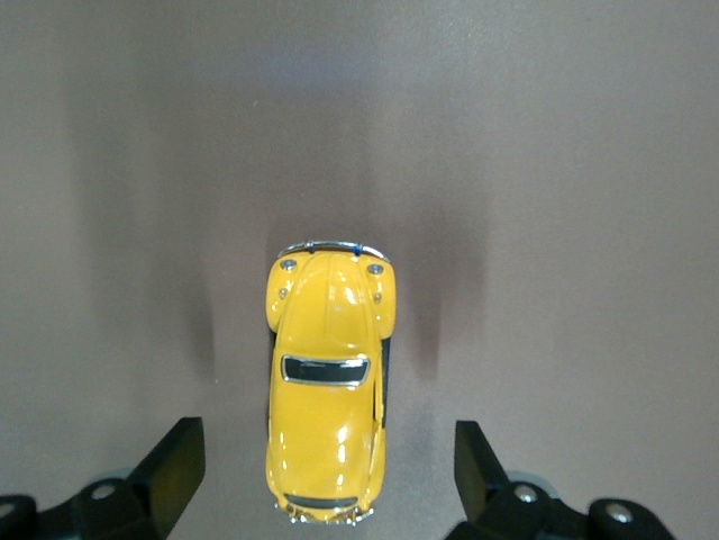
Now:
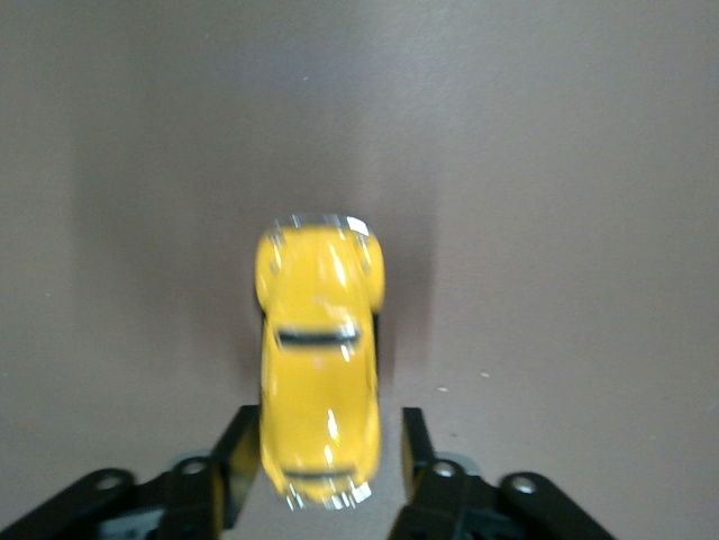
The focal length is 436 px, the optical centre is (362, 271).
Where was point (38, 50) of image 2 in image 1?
[70, 410]
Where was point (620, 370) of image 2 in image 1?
out of view
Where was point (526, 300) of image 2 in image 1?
out of view
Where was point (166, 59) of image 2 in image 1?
[181, 412]
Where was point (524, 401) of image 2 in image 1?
out of view
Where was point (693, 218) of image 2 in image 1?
[687, 524]
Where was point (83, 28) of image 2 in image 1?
[107, 390]
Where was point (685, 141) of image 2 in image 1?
[678, 456]
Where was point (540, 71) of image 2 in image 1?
[533, 403]
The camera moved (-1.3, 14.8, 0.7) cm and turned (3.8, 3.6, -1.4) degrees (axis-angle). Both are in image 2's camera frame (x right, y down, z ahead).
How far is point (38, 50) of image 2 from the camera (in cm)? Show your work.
Match in image 1: (70, 410)
Lens distortion: small
With the camera's turn undone = (70, 410) rotated by (-3.8, -3.6, 1.4) degrees = (17, 442)
Disparity in y = 442 − 50 = 392 px
Pixels from centre = 442 − 271 = 171 px
Depth = (focal length × move down − pixels from centre × move ahead) ÷ disparity = (436 × 14.8 − 171 × 0.7) ÷ 392 = (6452.8 − 119.7) ÷ 392 = 6333.1 ÷ 392 = 16.2 cm
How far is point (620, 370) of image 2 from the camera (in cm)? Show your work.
Match in image 1: out of view, so can't triangulate
Estimated depth ≈ 18.6 cm
